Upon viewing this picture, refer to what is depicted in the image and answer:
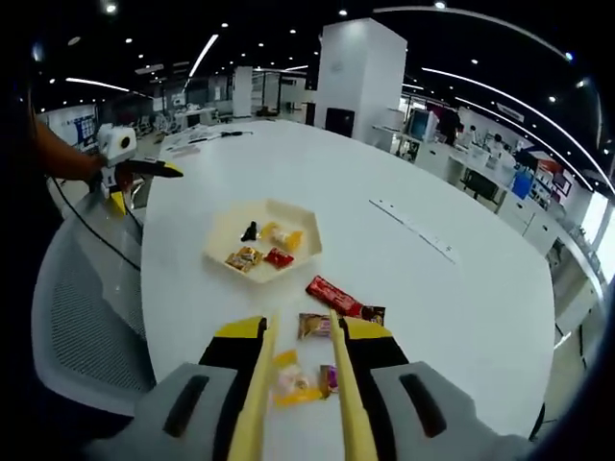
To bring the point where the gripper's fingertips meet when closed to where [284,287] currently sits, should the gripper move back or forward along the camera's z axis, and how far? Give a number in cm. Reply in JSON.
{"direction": "forward", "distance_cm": 17.4}

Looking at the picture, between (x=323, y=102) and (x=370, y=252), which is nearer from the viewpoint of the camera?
(x=370, y=252)

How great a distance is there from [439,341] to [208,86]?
23.473 ft

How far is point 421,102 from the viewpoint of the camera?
469.1cm

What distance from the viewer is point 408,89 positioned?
5121mm

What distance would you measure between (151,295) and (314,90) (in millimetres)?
3894

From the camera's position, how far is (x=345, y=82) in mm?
2401

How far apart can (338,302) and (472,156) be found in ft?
7.580

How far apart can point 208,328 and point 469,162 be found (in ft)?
8.117

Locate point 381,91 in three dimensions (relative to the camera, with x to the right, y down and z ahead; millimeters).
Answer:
(1161, -2138, 2413)

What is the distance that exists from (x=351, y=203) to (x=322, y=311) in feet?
1.103

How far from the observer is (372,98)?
2411 millimetres

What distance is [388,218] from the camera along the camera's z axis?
0.487 meters

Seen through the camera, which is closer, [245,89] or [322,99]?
[322,99]

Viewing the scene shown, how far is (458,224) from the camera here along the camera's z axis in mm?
508

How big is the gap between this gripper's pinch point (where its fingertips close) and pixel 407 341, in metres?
0.200

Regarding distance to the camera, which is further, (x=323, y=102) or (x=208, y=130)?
(x=323, y=102)

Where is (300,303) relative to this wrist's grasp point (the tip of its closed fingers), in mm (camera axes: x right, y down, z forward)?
(-18, 50, 154)

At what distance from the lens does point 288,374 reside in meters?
0.183

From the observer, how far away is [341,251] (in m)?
0.378

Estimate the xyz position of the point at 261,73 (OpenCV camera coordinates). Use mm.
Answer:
(-1368, -5003, 4897)

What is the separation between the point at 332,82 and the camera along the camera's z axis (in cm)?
257.1

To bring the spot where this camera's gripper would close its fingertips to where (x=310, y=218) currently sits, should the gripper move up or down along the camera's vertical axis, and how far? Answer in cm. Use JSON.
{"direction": "up", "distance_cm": 8.1}

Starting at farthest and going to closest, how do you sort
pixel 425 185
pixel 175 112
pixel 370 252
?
1. pixel 175 112
2. pixel 425 185
3. pixel 370 252

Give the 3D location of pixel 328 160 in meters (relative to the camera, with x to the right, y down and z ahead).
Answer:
(0.096, -0.293, 0.806)

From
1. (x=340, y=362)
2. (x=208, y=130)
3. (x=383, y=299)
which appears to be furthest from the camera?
(x=208, y=130)

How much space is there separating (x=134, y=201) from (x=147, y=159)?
1298mm
